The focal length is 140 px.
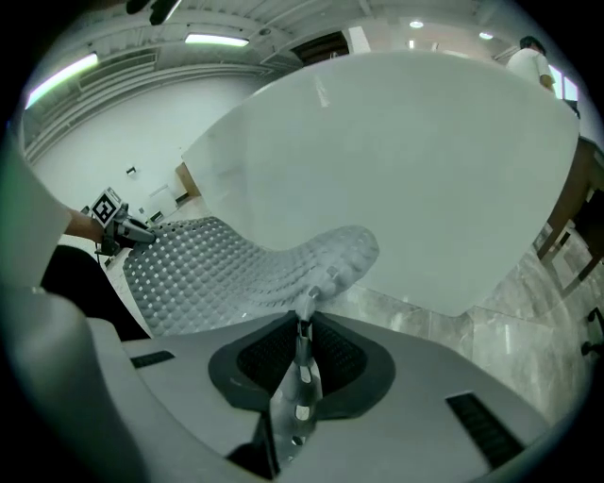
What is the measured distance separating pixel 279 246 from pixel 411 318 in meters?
0.531

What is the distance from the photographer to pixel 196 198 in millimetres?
2069

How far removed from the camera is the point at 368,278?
42.4 centimetres

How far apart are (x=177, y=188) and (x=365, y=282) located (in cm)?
358.3

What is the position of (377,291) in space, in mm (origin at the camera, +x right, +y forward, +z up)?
(241, 434, -169)

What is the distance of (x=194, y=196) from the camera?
226.6cm

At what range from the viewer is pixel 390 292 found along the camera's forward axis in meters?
0.406

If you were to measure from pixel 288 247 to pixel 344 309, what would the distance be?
0.299 m

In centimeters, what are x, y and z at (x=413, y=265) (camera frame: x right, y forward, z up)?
(28.0, 31.3, -6.1)

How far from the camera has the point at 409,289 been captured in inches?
14.04

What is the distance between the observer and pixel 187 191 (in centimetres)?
238.3

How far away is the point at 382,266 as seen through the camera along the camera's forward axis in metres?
0.371

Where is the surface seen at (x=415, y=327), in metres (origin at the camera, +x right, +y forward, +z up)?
(0.328, 0.321, -0.256)

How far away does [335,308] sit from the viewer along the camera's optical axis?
43.0 cm

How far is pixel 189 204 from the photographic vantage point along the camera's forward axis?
6.320ft
